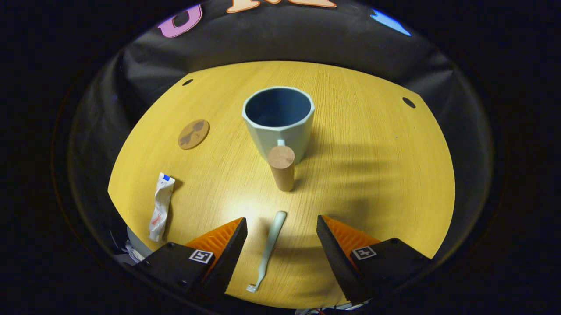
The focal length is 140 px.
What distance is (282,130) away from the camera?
0.120 meters

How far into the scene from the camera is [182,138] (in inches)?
10.11

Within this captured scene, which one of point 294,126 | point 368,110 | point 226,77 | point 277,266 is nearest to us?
point 294,126

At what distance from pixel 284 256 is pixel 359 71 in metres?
0.631

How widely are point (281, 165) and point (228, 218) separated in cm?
14.2

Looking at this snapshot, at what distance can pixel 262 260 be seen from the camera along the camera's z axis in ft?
0.470

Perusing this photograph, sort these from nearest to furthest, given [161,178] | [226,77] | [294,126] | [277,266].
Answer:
[294,126], [277,266], [161,178], [226,77]

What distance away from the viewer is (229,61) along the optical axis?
42.2 cm

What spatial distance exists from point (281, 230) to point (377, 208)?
147mm

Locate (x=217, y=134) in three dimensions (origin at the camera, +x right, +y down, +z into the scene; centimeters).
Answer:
(-12.6, -6.0, 25.3)

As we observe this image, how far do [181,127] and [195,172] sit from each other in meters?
0.164

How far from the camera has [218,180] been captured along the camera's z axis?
0.208 m

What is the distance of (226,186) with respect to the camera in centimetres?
20.3

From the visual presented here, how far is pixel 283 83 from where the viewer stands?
1.041 ft

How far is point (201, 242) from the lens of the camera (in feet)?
0.273

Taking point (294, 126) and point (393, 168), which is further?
point (393, 168)

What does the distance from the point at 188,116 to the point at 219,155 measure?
0.197m

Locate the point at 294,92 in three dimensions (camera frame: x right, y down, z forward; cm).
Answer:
(1.6, -9.5, 15.1)

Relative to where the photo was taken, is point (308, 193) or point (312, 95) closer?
point (308, 193)

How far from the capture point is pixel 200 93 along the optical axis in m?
0.348

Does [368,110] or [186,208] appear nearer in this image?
[186,208]

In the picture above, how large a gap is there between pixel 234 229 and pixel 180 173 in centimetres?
19.0

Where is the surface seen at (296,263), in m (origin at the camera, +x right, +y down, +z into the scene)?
(0.020, 0.158, 0.141)
